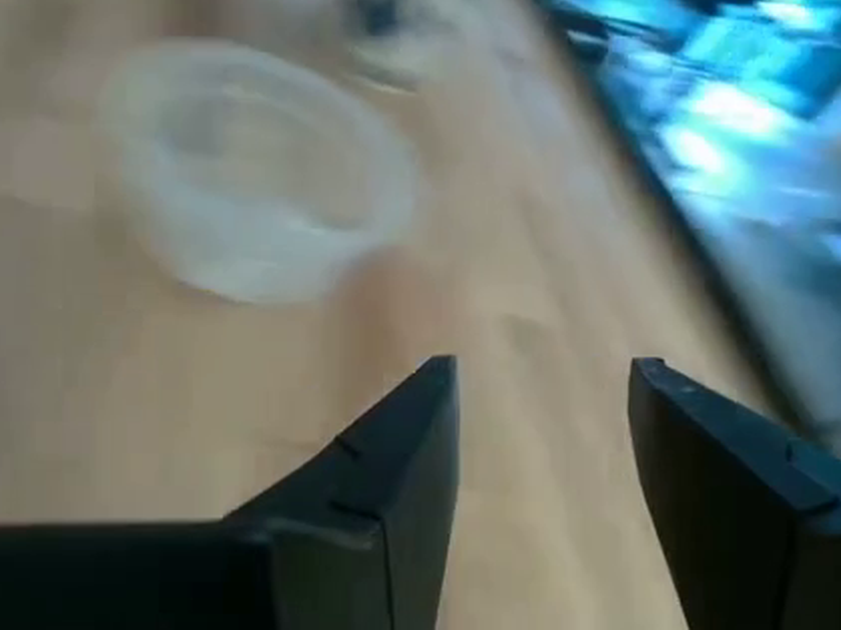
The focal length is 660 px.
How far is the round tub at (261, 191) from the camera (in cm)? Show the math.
True span ≈ 13.6 cm
Edge pixels: (101, 118), (397, 236)
Span in pixels = √((397 − 101)² + (236 − 118)²) = 319 px
Depth = focal length × true span / span in pixels = 660 × 13.6 / 319 = 28.1 cm
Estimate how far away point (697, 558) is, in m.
0.080
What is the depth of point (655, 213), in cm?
50.9
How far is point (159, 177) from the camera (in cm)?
26.4
